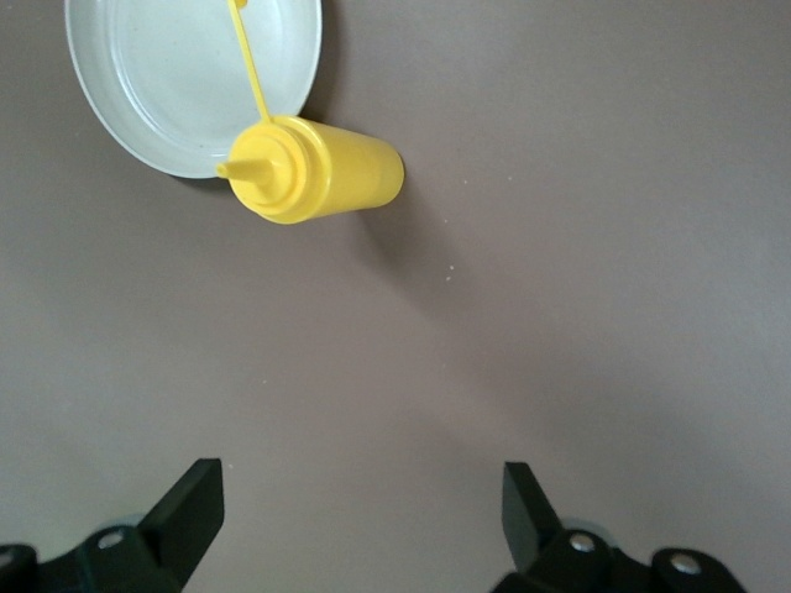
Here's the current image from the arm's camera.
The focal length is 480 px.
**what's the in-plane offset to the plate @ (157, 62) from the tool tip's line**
Left 167 mm / up 213 mm

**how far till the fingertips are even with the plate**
Around 218 mm

